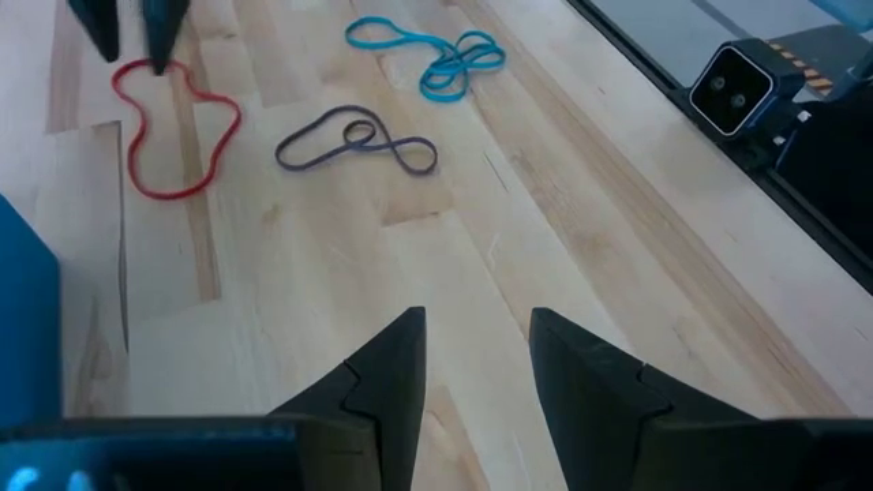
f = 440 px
The camera's distance to the teal bin located at (x=29, y=263) comes out to 20 cm.
The sideways correction needed to align the end effector with the teal bin located at (x=29, y=263) is 19 cm to the left.
